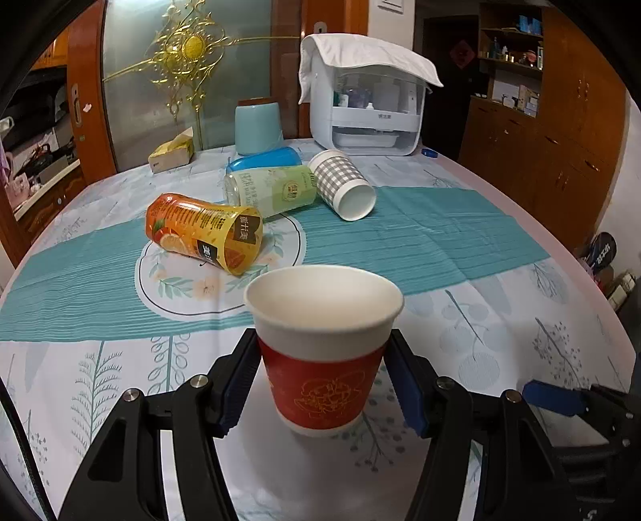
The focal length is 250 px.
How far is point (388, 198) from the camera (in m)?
0.361
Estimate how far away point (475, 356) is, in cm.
16.8
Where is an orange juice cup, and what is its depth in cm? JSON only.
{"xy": [204, 233], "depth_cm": 19.5}
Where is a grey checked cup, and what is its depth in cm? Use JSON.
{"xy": [343, 184], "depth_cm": 27.1}
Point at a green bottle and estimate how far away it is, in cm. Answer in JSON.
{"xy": [273, 188], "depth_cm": 26.5}
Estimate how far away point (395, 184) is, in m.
0.410
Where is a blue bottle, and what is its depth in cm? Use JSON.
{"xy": [265, 160], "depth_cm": 32.2}
